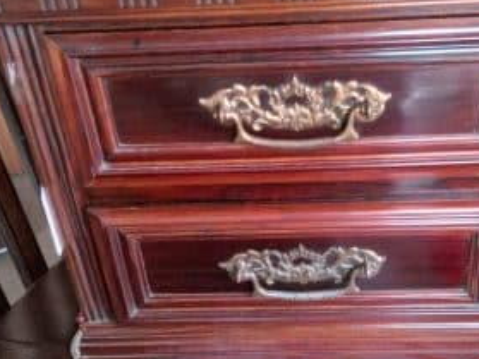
How far into the scene is the lower drawer located at [303, 258], counting from the camera?
Approximately 750 mm.
Tell me how far into the scene the upper drawer located at [299, 97] sits, measured from the camera.
Depth: 666 mm.
Along the viewing direction, how far away is point [450, 38]?
Depth: 638 mm.
How far from the camera would you say the ornate brass drawer handle located at [296, 110] is?
It's roughly 670 mm from the lens.
From the camera, how far is point [399, 136]?
Its depth is about 680 mm.
Estimate depth: point [119, 145].
697 mm or so.
What distance is point [308, 107] from the camera at?
I'd estimate 669 mm.
